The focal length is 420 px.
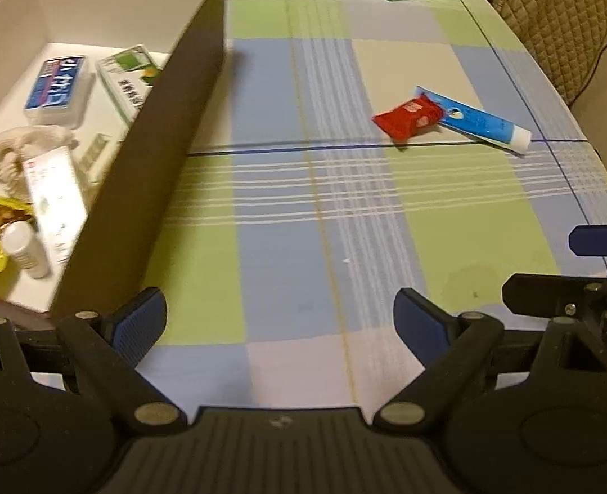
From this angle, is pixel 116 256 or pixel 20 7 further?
pixel 20 7

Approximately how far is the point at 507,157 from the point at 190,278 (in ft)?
1.14

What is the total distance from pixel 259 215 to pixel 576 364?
290mm

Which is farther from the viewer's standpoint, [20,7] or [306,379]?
[20,7]

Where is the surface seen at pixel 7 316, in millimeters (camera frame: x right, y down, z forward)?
(-151, 42, 177)

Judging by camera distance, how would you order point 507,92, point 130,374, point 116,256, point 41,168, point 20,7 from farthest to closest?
point 507,92
point 20,7
point 41,168
point 116,256
point 130,374

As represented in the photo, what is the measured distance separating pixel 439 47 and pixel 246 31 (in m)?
0.26

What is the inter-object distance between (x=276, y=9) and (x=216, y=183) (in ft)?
0.95

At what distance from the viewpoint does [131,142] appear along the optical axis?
0.23 meters

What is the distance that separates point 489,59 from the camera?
498 millimetres

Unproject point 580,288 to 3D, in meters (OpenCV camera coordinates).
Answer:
(0.115, 0.021, 0.146)

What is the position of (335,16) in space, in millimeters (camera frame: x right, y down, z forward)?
(46, -301, 494)

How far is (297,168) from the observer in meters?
0.37

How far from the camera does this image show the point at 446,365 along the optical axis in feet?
0.26

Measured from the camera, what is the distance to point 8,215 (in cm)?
29.1

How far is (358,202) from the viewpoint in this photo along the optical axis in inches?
14.31

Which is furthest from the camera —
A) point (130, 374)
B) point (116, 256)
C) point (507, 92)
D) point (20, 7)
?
point (507, 92)

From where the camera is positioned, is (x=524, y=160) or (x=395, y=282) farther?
(x=524, y=160)

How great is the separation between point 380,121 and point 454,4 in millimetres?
342

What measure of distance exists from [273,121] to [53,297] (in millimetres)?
283

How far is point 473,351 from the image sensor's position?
8.3cm

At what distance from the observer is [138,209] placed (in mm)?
263

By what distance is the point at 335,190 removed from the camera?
36.6cm
